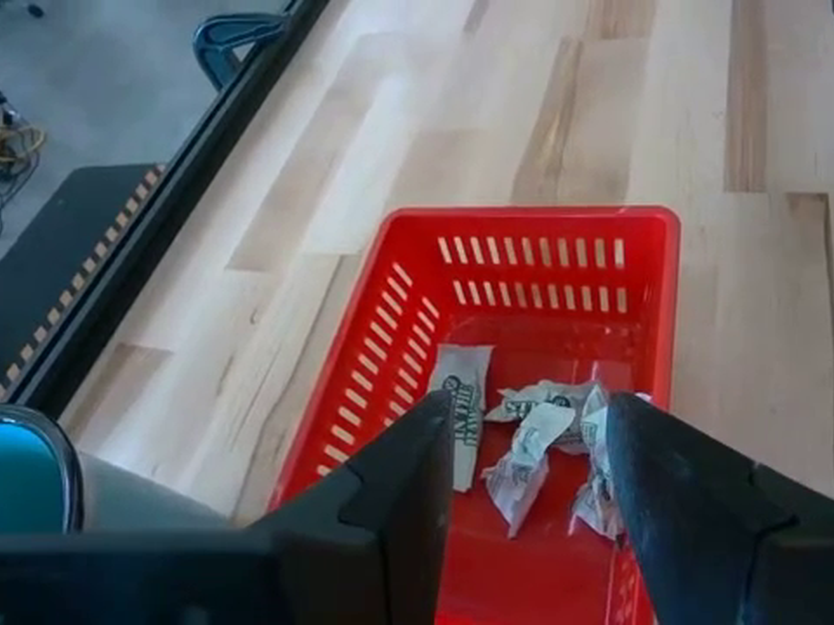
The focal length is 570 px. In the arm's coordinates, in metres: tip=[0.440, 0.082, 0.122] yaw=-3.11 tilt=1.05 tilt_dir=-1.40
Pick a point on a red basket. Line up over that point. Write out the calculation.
Red basket: pixel (542, 283)
Where the gripper would land: (586, 565)
Gap right in the picture ≈ -0.004 m
Gap up in the picture ≈ 0.103 m
Picture right, in the arm's axes = (cos(yaw), sin(yaw)) = (cos(-3.11), sin(-3.11)) = (-1.000, -0.032)
Picture up, in the arm's axes = (-sin(yaw), cos(yaw)) = (0.032, -1.000)
Move = gap right · picture right + gap up · picture up = -0.004 · (-1.000, -0.032) + 0.103 · (0.032, -1.000) = (0.007, -0.103) m
Target = tip + move = (0.440, 0.082) + (0.007, -0.103) = (0.447, -0.021) m
Distance to move = √(0.007² + (-0.103)²) = 0.103 m
Lined up already (within 0.02 m)? 0.103 ≥ 0.02, so no
